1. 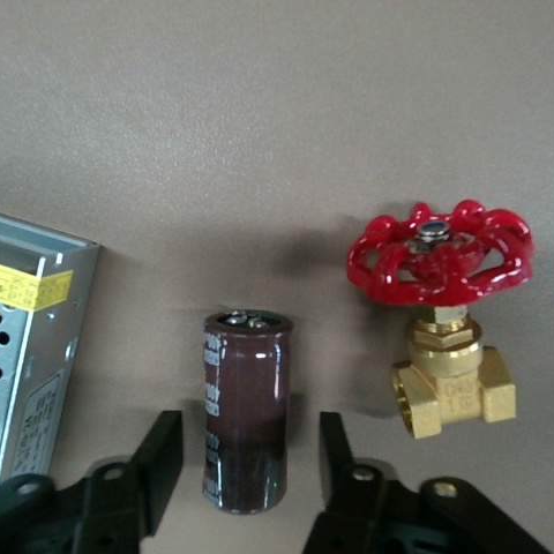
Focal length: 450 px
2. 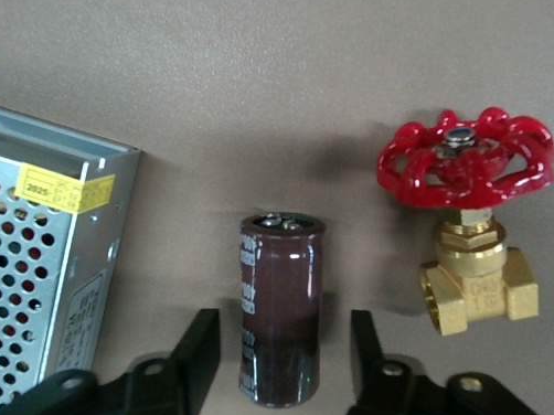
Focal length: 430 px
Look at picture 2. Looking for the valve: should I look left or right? right
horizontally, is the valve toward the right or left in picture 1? right
